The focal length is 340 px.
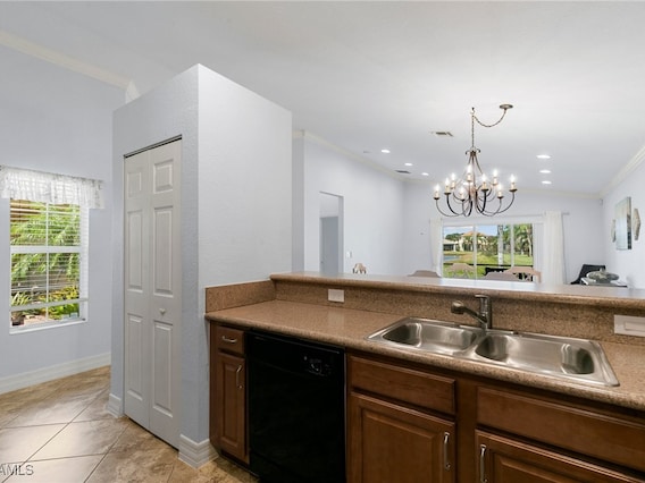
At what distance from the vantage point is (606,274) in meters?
4.98

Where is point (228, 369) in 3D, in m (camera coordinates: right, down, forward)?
(-0.54, 0.74, 1.94)

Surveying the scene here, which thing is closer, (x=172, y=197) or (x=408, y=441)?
(x=408, y=441)

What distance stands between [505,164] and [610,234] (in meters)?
2.77

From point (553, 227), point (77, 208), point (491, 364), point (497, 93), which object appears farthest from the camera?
point (553, 227)

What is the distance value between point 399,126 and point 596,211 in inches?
225

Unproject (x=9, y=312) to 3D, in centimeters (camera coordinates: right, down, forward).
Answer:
(-289, 65, 306)

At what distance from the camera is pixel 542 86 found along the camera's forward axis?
8.71 feet

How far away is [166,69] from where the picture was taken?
3.30 m

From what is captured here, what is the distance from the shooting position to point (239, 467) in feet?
6.40

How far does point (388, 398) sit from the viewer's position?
1391 millimetres

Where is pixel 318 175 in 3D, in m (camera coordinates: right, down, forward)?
(-0.07, -1.08, 5.48)

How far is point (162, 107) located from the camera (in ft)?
7.25

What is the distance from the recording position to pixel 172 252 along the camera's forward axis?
2.13 meters

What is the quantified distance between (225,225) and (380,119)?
8.95 ft

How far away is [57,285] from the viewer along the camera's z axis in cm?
351

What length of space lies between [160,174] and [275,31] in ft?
4.39

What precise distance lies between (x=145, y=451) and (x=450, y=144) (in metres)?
4.79

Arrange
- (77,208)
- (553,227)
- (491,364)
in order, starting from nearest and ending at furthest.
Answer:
(491,364), (77,208), (553,227)

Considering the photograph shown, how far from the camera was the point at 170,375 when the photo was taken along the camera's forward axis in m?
2.13

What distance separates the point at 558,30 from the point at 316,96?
7.37ft

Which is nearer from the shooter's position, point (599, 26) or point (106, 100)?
point (599, 26)

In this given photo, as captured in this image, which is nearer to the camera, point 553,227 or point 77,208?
point 77,208
